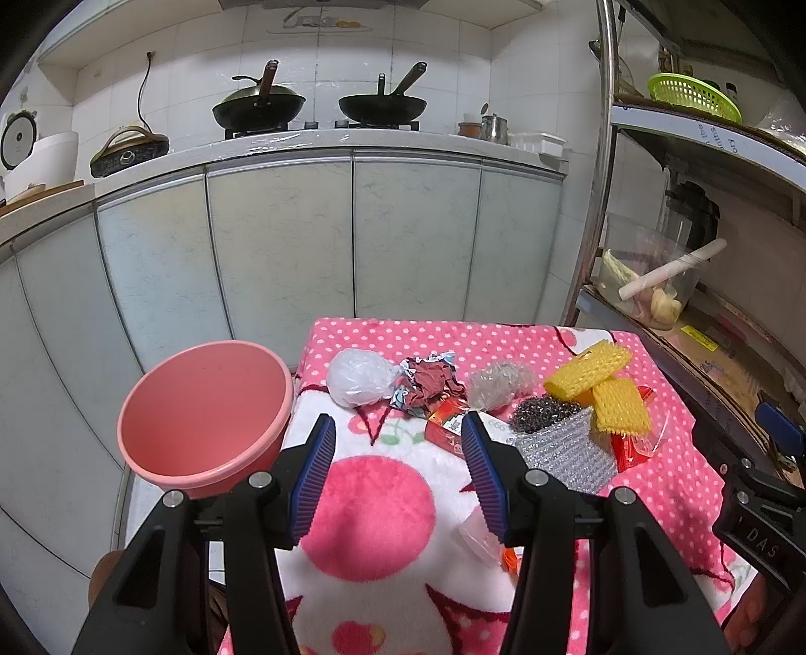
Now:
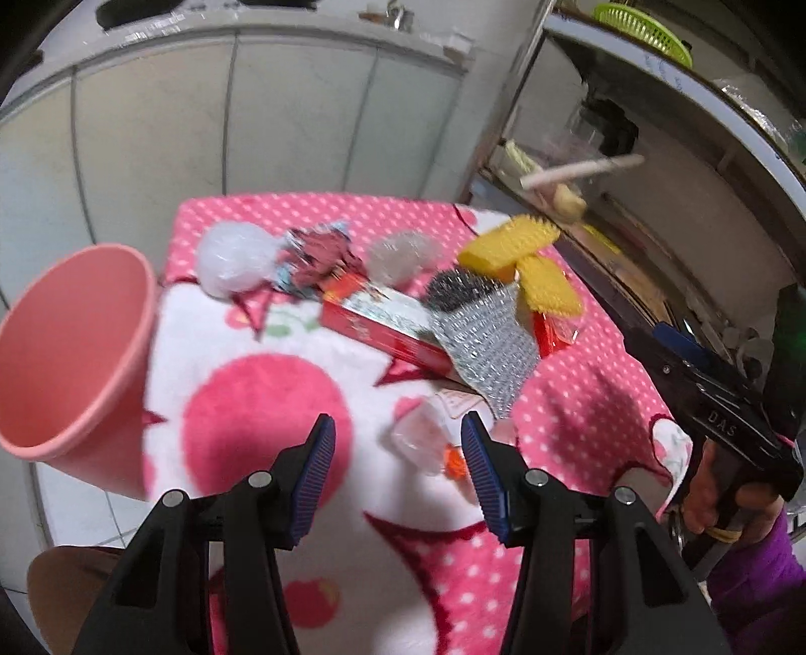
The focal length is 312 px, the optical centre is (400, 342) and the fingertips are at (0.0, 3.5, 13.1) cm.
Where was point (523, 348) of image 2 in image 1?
[596, 465]
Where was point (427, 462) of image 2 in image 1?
[487, 556]
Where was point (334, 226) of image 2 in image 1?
[443, 356]
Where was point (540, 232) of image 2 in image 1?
[614, 357]
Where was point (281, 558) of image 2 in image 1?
[346, 603]
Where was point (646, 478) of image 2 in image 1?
[706, 585]
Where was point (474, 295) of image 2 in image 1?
[553, 419]
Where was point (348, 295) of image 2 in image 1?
[448, 417]
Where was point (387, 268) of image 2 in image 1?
[484, 395]
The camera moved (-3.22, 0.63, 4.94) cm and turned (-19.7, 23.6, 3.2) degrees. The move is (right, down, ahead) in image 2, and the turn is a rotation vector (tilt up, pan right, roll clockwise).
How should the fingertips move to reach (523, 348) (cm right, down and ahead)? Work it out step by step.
Match in image 1: (596, 465)
Lens distortion: too large to triangulate
Estimated depth ≈ 23.7 cm
Right of the camera ≈ 9.9 cm
Down from the camera ≈ 0.5 cm
From the fingertips = (right, down, depth) - fingertips = (9.9, 0.5, 23.7) - (0.0, 3.5, 13.1) = (9.9, -3.0, 10.6) cm
If I closed now, would that point be between the fingertips? no
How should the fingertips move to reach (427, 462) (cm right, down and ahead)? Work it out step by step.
Match in image 1: (487, 556)
Lens distortion: too large to triangulate
Estimated depth ≈ 17.3 cm
Right of the camera ≈ 1.6 cm
Down from the camera ≈ 7.0 cm
From the fingertips = (right, down, depth) - fingertips = (1.6, 7.0, 17.3) - (0.0, 3.5, 13.1) = (1.6, 3.5, 4.2) cm
If I closed now, would that point be between the fingertips? no
